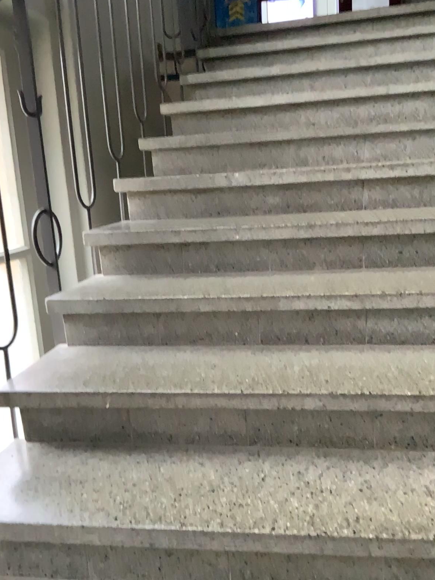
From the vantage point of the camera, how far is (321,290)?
1.67 meters

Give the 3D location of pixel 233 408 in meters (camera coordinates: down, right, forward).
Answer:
(0.29, 0.04, 1.42)

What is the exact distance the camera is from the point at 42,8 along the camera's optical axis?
6.23 ft

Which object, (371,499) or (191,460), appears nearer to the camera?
(371,499)

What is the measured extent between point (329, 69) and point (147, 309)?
1.78 m

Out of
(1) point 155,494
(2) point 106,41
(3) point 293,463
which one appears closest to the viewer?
(1) point 155,494

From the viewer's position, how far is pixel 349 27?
341 cm

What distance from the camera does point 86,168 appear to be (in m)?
2.15

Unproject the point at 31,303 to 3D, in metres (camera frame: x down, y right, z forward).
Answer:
(0.06, -0.86, 2.73)

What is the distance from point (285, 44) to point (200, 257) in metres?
1.88

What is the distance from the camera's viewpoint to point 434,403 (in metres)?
1.32

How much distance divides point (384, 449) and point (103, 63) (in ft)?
8.54

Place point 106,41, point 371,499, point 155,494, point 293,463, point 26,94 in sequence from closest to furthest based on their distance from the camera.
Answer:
point 371,499 → point 155,494 → point 293,463 → point 26,94 → point 106,41

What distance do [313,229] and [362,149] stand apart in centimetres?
67

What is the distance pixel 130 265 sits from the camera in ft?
6.86

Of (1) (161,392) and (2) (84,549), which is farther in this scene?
(1) (161,392)

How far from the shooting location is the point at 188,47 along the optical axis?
3661 mm

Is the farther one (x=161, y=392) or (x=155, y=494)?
(x=161, y=392)

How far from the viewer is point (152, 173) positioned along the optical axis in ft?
8.21

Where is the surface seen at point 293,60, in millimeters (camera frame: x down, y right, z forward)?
(-1200, 401, 3095)

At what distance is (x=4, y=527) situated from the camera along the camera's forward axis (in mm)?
1241

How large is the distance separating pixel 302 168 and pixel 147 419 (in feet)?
3.98

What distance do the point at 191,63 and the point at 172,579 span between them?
9.60ft
